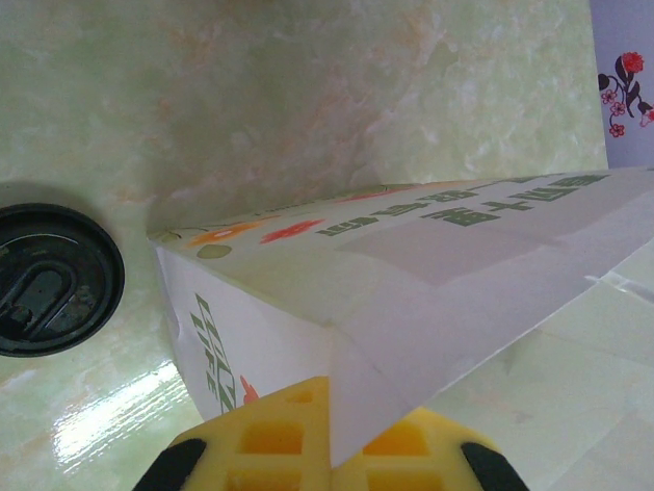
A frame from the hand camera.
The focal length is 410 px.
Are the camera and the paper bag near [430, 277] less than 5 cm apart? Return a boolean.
False
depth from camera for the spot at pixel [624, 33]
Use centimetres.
54.6 cm.
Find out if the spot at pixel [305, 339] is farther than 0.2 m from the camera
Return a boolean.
False
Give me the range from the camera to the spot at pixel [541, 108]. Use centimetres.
49.4 cm from the camera.
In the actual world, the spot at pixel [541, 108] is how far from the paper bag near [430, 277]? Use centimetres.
48.9 cm or so.
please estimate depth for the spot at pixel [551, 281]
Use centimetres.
Estimated at 9.1 cm.
